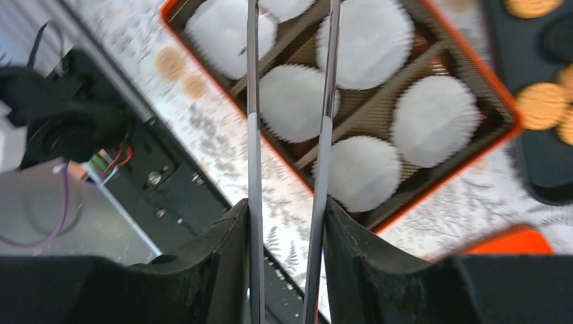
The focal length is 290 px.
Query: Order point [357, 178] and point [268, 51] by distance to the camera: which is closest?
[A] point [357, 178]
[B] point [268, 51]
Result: B
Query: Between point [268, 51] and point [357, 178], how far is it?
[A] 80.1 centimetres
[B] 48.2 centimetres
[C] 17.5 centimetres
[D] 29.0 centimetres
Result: C
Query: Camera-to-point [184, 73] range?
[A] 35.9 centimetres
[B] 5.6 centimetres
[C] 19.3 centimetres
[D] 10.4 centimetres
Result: A
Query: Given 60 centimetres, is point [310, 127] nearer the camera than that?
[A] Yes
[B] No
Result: A
